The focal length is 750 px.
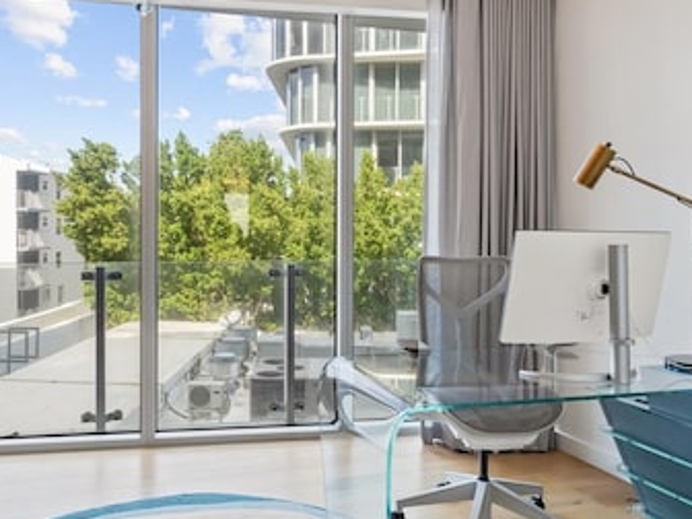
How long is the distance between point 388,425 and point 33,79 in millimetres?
2970

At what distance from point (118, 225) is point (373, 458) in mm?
2482

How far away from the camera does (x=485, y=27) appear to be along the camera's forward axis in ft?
13.3

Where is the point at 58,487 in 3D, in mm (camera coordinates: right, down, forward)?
(-1273, 1007, 3276)

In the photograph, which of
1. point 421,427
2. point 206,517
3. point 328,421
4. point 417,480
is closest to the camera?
point 328,421

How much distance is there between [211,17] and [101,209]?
120 cm

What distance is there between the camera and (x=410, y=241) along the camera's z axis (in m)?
4.29

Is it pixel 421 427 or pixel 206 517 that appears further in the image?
pixel 421 427

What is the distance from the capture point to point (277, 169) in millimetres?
4160

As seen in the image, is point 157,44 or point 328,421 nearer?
point 328,421

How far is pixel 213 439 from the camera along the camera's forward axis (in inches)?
159

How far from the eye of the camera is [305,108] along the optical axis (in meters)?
4.21

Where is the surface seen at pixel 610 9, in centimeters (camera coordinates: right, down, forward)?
(129, -123, 374)

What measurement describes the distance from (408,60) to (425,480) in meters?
2.28

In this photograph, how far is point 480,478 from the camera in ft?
9.40

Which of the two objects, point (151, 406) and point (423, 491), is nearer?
point (423, 491)

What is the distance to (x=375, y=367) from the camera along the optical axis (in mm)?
2477

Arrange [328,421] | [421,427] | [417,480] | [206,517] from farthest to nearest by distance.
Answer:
[421,427] > [417,480] > [206,517] > [328,421]

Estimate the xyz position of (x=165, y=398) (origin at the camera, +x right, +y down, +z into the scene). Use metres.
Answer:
(-0.99, 0.76, 4.07)

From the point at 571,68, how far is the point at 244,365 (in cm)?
241

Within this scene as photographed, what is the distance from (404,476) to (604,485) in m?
0.91

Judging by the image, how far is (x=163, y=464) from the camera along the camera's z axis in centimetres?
363

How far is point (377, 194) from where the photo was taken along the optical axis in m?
4.26
